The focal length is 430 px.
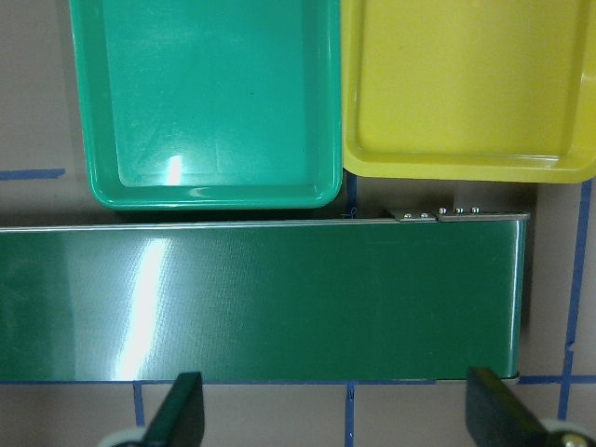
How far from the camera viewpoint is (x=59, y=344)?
1.369ft

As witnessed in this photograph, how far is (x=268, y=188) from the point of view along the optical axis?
1.436ft

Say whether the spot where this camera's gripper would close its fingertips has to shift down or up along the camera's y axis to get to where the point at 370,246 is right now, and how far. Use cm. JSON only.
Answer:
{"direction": "up", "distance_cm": 3.7}

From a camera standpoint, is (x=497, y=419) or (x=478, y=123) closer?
(x=497, y=419)

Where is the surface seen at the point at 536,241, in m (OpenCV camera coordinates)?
(0.246, 0.019, 0.449)

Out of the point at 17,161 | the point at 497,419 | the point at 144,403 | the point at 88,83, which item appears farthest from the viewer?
the point at 144,403

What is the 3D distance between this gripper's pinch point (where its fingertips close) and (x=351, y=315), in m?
0.242

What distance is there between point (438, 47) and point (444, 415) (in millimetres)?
394

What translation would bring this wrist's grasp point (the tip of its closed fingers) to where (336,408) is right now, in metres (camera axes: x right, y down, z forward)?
(0.030, 0.152, 0.331)

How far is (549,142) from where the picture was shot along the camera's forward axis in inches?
16.83

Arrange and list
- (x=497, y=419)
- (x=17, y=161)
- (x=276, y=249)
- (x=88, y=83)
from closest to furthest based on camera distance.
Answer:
(x=497, y=419) → (x=276, y=249) → (x=88, y=83) → (x=17, y=161)

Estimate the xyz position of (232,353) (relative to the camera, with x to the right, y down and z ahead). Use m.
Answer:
(-0.064, 0.123, 0.409)

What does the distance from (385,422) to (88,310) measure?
34.0cm

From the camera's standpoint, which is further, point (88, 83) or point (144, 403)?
point (144, 403)

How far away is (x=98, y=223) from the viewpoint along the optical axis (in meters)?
0.463

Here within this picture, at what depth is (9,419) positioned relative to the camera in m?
0.512

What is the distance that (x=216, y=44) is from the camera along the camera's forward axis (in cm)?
42.1

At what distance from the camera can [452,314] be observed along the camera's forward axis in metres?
0.395

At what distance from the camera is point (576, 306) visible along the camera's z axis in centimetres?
46.0

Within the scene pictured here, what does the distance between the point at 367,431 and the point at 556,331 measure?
236mm

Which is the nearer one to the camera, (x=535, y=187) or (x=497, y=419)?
(x=497, y=419)

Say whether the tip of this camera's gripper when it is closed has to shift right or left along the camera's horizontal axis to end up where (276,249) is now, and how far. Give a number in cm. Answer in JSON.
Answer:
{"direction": "left", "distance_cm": 3.3}

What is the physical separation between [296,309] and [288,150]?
157 millimetres

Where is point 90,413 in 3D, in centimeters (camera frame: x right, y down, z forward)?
(-24.5, 22.3, 50.6)

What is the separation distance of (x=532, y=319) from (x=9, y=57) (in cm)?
60.8

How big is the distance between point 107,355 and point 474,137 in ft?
1.369

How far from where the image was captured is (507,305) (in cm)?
39.2
